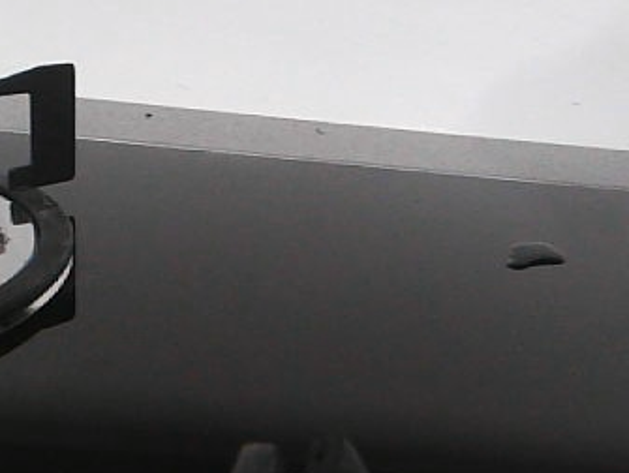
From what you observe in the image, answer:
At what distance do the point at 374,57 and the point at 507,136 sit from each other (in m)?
0.10

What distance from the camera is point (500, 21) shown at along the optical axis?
1.786 feet

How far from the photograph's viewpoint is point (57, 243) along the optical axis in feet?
1.11

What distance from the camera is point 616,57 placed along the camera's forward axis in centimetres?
55.4

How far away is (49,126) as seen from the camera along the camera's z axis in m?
0.37

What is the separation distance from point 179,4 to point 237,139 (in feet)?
0.30

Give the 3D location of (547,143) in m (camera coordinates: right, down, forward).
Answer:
(0.143, -0.057, 0.571)

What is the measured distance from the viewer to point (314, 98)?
0.56 meters

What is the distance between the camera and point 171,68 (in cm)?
55.0

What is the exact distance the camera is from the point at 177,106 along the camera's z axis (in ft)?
1.83

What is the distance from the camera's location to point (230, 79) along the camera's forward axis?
0.55 m

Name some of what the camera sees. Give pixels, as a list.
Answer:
- glossy black glass cooktop [318, 305]

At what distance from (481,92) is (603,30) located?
77 millimetres

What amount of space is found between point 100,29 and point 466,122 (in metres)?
0.23

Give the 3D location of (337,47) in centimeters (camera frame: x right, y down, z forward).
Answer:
(1.3, -11.1, 54.8)
